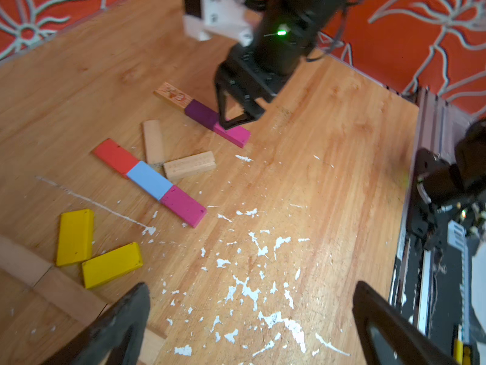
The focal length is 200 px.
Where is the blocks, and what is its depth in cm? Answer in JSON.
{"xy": [149, 183], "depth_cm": 29.1}
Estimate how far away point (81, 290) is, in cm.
23.0
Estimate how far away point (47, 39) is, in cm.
37.5
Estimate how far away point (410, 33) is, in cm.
49.3
